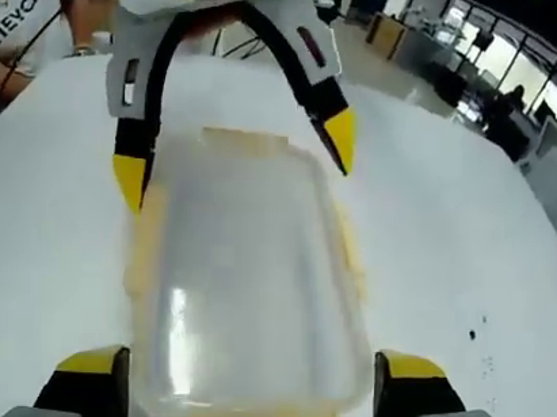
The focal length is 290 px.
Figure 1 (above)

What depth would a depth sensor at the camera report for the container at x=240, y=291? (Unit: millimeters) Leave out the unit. 199
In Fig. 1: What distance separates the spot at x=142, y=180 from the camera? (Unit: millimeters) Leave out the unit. 154
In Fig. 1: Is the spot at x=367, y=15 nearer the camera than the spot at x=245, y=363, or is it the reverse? spot at x=245, y=363
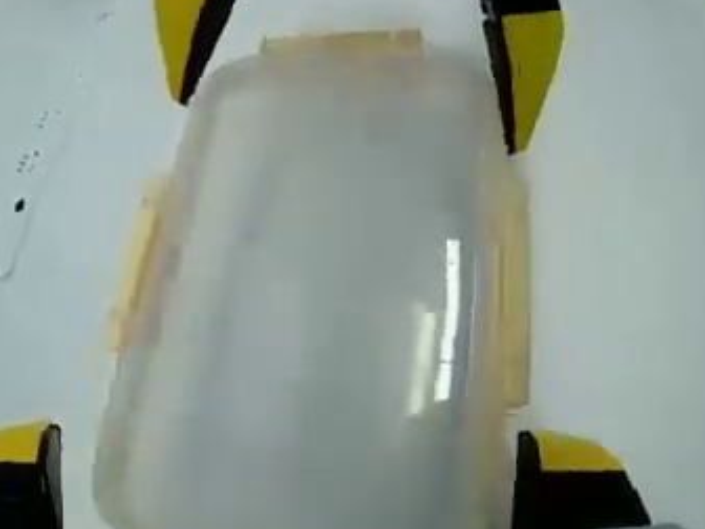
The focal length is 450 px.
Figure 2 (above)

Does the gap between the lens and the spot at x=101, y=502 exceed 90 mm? yep
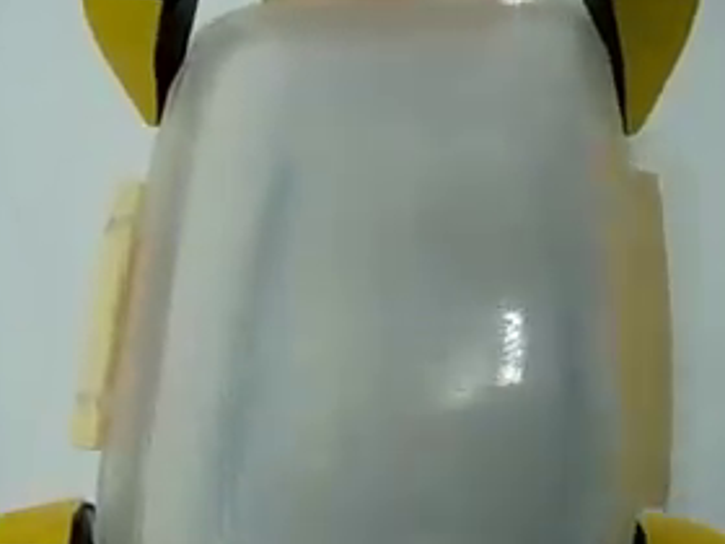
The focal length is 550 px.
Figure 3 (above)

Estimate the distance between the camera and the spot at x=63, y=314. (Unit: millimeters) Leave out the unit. 203
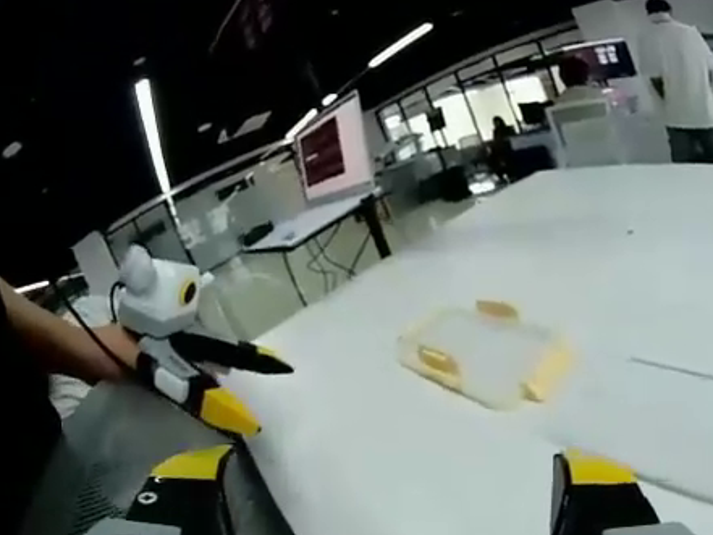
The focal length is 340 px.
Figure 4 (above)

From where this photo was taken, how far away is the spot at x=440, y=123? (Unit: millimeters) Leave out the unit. 5039
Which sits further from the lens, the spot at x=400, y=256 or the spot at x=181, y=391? spot at x=400, y=256
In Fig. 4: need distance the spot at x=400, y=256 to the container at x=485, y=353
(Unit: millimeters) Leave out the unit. 448
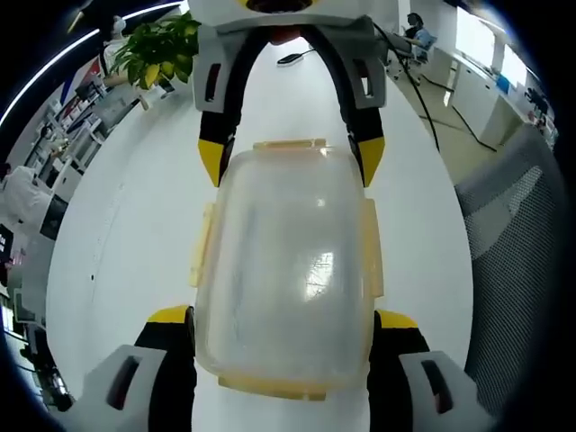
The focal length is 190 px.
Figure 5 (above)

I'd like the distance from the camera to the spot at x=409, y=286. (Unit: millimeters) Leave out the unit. 149
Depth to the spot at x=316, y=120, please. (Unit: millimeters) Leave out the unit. 272
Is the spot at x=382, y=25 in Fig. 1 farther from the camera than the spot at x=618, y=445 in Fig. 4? yep
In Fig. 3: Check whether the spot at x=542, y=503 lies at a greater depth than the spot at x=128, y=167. nope
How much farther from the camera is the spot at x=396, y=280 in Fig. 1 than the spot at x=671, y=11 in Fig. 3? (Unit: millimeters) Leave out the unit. 157
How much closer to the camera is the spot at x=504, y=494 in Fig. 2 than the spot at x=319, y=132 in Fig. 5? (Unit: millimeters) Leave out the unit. 111
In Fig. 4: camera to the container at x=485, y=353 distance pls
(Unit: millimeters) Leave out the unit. 324
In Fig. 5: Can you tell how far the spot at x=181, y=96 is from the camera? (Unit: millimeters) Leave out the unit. 462
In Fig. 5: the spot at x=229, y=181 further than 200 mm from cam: nope
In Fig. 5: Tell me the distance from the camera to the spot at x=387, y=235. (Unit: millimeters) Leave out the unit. 176
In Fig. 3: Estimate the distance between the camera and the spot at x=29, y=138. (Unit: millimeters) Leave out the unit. 241
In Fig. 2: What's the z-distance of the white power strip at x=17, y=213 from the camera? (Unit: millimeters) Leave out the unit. 251
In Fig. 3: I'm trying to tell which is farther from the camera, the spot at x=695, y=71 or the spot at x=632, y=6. spot at x=695, y=71
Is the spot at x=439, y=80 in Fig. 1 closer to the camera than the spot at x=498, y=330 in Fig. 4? nope
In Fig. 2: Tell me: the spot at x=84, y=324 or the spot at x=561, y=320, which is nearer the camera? spot at x=561, y=320
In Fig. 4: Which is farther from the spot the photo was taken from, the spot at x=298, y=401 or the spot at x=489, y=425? spot at x=298, y=401
